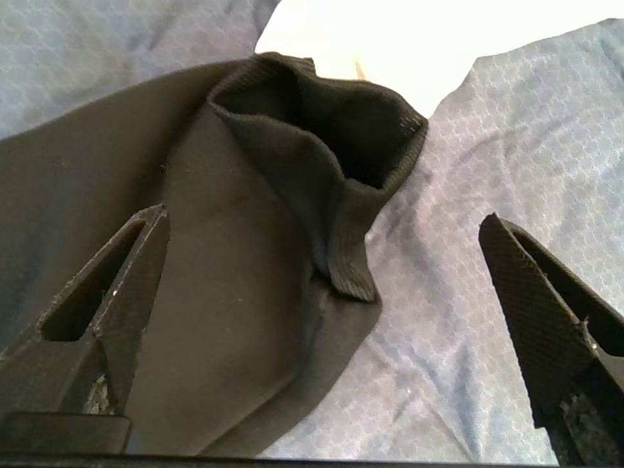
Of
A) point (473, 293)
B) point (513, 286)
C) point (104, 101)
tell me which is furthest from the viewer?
point (473, 293)

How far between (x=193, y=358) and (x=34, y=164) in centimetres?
10.7

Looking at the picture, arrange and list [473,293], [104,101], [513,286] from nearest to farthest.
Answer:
[513,286], [104,101], [473,293]

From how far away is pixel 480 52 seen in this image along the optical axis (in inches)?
9.81

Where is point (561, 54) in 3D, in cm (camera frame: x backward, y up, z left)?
(-26.5, 11.2, -15.4)

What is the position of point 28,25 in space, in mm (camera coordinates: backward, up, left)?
(-186, 97, 133)

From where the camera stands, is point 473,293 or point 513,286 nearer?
point 513,286

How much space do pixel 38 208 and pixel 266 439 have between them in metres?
0.142

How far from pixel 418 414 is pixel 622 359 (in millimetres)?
164

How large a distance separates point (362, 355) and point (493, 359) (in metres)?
0.077

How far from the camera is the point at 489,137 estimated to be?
0.819ft

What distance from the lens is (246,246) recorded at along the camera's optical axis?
19.7 centimetres

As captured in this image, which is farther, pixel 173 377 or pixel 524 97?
pixel 524 97

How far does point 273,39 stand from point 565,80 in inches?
7.26

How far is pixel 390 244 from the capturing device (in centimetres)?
22.9

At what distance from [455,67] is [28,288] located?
0.799ft

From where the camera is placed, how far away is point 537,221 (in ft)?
0.828

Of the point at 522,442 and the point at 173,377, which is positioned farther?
the point at 522,442

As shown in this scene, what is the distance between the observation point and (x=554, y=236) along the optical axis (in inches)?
10.04

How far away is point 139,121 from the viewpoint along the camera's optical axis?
0.180 metres

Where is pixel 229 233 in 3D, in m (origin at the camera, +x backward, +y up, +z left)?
(-0.195, 0.000, 0.039)

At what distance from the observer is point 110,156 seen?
6.91 inches

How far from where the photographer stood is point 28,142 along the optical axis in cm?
16.9
